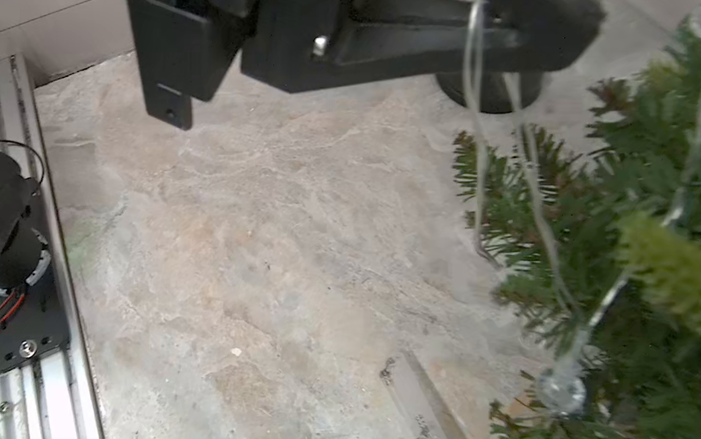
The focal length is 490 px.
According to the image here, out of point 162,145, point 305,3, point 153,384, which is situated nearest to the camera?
point 305,3

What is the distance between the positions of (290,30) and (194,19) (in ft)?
0.117

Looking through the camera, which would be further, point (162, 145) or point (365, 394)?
point (162, 145)

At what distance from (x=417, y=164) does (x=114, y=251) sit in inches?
13.28

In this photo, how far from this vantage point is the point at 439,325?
18.75 inches

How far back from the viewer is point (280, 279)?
48.4 centimetres

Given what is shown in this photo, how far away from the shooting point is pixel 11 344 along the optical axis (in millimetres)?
419

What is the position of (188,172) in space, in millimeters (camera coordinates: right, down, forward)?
(-188, -49, 537)

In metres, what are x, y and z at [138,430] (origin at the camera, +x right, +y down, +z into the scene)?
(-0.185, 0.172, 0.408)

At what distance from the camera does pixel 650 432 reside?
0.219 m

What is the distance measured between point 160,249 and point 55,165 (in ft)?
0.605

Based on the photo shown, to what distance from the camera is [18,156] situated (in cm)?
52.7

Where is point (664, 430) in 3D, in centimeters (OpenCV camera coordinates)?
(10.9, 7.0, 21.6)

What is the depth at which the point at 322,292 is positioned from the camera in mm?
481

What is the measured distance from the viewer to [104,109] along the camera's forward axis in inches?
22.64

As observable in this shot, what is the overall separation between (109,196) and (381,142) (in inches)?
12.39

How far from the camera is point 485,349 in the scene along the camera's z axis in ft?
1.540

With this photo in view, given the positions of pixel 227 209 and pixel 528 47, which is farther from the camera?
pixel 227 209

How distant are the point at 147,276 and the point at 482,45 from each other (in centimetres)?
42.7

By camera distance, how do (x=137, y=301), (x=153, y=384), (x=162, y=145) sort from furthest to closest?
(x=162, y=145)
(x=137, y=301)
(x=153, y=384)

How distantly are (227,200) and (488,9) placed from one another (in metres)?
0.429

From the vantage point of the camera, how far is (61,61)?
26.01 inches

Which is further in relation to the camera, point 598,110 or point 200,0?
point 598,110
